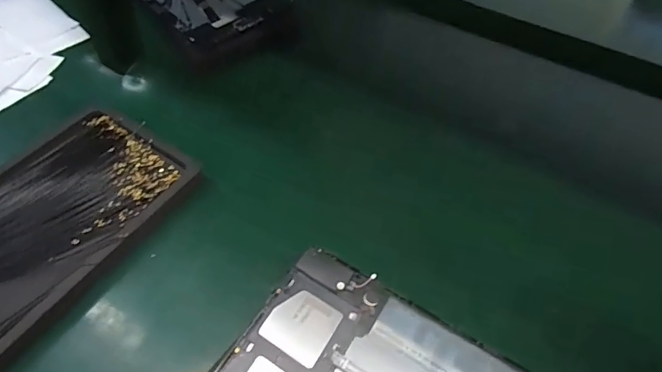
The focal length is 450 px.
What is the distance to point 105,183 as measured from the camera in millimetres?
393

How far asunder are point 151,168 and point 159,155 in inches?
0.68

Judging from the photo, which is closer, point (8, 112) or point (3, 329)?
point (3, 329)

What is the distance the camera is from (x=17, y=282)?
333 millimetres

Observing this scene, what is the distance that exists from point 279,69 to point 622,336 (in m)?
0.43

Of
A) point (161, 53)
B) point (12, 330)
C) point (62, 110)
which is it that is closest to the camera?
point (12, 330)

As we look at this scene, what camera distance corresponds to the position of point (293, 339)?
0.947ft

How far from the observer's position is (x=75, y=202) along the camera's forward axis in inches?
14.95

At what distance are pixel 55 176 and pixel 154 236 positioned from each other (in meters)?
0.12

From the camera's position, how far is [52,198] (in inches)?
14.99

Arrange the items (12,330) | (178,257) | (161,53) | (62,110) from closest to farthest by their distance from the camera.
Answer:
(12,330), (178,257), (62,110), (161,53)

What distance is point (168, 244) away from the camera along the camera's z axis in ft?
1.32

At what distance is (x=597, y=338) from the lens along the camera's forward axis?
0.45m

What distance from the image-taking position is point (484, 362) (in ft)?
0.96

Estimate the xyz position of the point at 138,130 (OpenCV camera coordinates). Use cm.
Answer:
(-19.4, -5.6, 42.4)

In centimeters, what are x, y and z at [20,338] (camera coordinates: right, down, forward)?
(-22.6, 11.1, 30.4)

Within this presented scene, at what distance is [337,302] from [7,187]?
32.0 cm

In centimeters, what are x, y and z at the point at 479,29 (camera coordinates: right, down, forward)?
(21.7, -23.5, 68.4)

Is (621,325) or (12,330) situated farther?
(621,325)

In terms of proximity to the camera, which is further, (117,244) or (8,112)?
(8,112)

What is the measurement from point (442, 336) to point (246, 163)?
10.75 inches

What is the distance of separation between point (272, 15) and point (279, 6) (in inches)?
0.98

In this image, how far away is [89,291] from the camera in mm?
345
